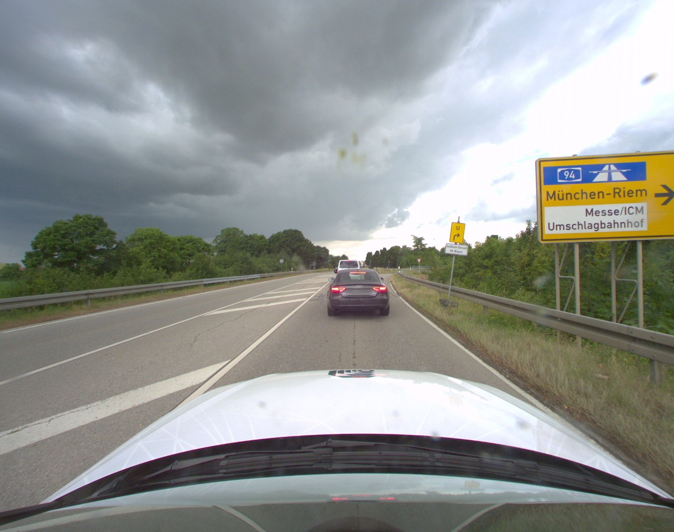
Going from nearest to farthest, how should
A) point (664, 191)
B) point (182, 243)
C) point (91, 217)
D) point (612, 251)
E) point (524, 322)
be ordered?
point (664, 191) < point (524, 322) < point (612, 251) < point (91, 217) < point (182, 243)

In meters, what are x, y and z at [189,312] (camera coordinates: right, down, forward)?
(-4.87, 1.53, 9.54)

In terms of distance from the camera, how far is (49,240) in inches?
1282

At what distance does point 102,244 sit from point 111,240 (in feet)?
5.20

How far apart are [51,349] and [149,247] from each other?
48661 mm

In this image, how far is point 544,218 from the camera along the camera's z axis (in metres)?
4.88

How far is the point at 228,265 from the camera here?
28.9 m

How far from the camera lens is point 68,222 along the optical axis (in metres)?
36.9

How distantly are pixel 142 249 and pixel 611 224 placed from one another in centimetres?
5436

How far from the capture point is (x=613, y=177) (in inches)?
187

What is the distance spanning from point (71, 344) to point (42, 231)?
4189cm

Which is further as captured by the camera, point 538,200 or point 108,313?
point 108,313

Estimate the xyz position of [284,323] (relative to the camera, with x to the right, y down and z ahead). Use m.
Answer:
(-1.35, 1.49, 7.43)

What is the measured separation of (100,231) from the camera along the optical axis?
36.7 meters

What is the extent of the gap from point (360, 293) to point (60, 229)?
4212 cm

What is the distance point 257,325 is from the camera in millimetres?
7174

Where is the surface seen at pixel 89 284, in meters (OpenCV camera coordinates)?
(-11.99, 0.89, 14.14)

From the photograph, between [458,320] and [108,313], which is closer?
[458,320]

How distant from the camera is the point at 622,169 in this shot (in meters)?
4.73

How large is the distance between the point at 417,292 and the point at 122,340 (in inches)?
411

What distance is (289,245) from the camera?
77.1 meters

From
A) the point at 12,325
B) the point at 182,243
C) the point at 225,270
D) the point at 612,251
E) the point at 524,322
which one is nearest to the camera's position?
the point at 524,322
